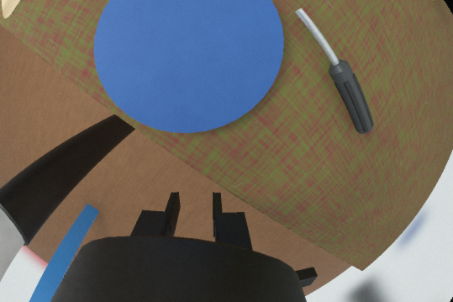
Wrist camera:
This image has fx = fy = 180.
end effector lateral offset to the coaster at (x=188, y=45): left by 0.002 m
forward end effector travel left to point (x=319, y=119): 0.005 m
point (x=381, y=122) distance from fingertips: 0.169 m
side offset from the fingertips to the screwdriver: right by 0.085 m
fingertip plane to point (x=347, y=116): 0.006 m
